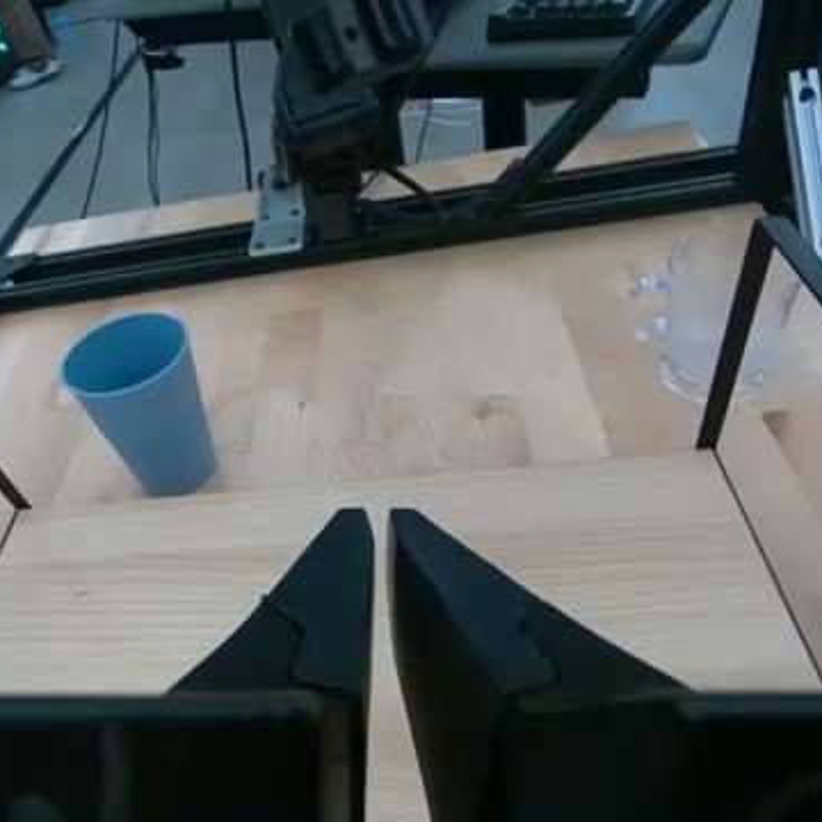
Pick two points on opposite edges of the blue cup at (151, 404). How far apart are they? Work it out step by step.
Actual size ≈ 6.6 cm
Endpoints: (92, 418), (199, 394)
Size in pixels = √((199 − 92)² + (418 − 394)²) = 110 px
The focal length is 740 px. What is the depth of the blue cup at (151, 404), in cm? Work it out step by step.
Distance from the camera = focal length × actual size ÷ size in pixels = 740 × 6.6 ÷ 110 = 44.4 cm
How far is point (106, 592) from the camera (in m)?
0.397
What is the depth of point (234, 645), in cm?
6.6
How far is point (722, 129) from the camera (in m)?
0.786
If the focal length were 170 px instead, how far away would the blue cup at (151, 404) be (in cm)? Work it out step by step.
Distance from the camera = focal length × actual size ÷ size in pixels = 170 × 6.6 ÷ 110 = 10.2 cm
